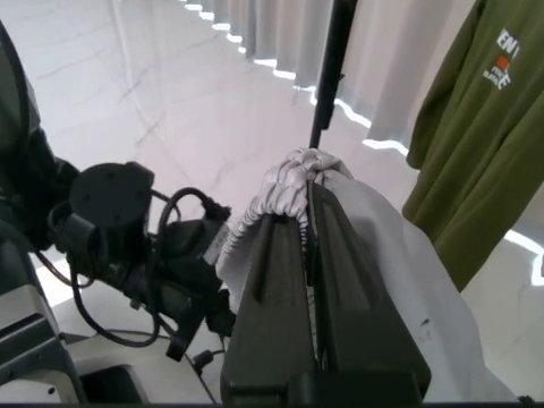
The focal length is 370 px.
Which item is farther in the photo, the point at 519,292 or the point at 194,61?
the point at 194,61

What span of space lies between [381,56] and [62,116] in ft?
4.59

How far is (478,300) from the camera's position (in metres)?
1.08

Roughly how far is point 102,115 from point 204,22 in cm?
112.4

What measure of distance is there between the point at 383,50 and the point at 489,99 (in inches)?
39.11

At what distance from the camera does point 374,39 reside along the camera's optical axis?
1.42 meters

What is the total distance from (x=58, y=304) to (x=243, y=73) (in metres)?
1.41

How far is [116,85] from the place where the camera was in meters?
1.82

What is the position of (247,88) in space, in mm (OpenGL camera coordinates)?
(-122, 574, -1833)

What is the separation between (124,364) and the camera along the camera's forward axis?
64.9 centimetres

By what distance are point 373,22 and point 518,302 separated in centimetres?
109.4

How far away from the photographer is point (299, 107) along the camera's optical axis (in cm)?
173.8

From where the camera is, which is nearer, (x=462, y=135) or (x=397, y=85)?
(x=462, y=135)

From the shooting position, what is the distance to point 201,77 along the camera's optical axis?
1898 mm

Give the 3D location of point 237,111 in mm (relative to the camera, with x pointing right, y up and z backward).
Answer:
(-159, 426, -1694)

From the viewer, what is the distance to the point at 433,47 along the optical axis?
4.050 feet

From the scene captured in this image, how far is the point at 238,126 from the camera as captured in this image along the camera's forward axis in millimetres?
1610

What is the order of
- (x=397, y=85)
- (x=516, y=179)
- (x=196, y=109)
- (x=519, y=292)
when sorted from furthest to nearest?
1. (x=196, y=109)
2. (x=397, y=85)
3. (x=519, y=292)
4. (x=516, y=179)

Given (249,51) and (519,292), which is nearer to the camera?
(519,292)

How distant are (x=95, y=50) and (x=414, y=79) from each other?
5.720 feet

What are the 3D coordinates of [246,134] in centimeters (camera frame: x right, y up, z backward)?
(-10.9, 29.8, -157.3)

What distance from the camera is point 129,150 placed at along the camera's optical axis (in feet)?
4.87

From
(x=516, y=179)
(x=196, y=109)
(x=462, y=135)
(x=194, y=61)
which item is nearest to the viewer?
(x=516, y=179)
